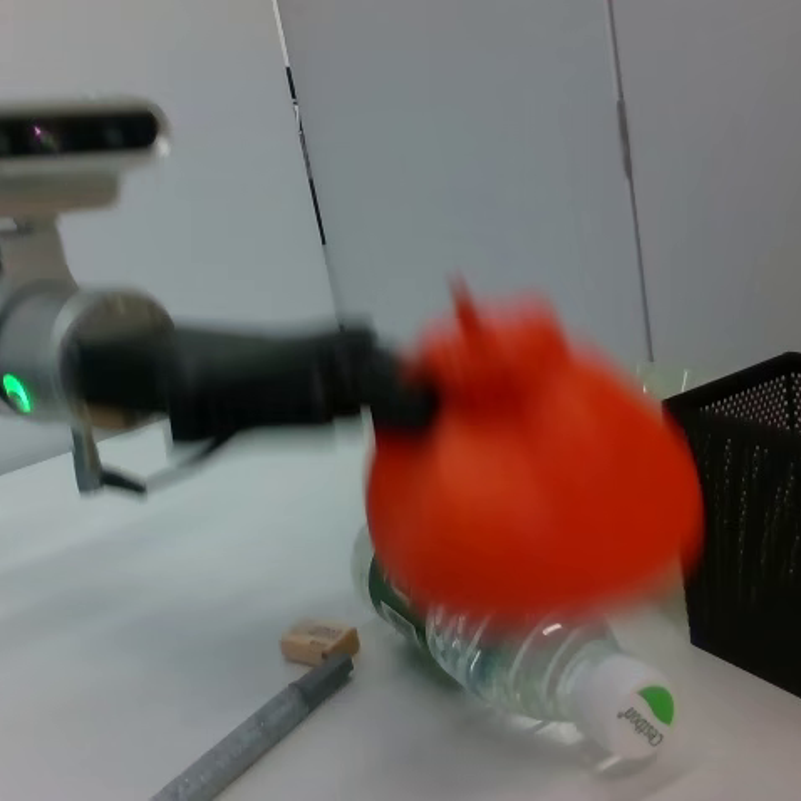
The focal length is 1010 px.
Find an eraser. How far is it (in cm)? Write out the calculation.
Position in the image: (320, 640)
Edge pixels: (280, 643), (359, 643)
Apparent span = 359 - 280 = 79 px
Physical span ≈ 3.8 cm
Depth = focal length × physical span / apparent span = 1010 × 3.8 / 79 = 48.6 cm
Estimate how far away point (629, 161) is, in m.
0.638
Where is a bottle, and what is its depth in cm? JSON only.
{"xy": [523, 666], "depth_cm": 37.7}
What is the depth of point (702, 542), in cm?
40.4
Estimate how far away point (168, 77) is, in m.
0.912
